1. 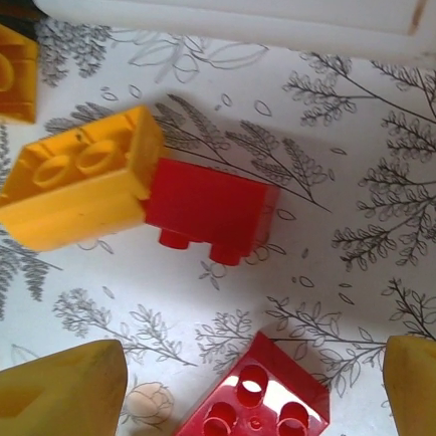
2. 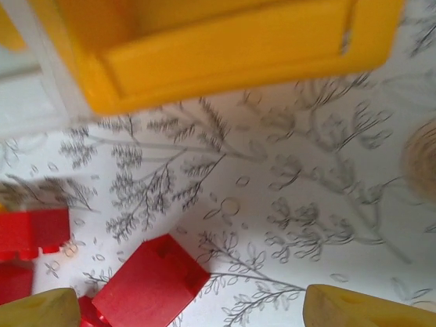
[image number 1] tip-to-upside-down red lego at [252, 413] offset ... left by 0 mm, down by 34 mm, forward by 10 mm
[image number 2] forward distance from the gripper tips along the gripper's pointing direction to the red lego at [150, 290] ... 28 mm
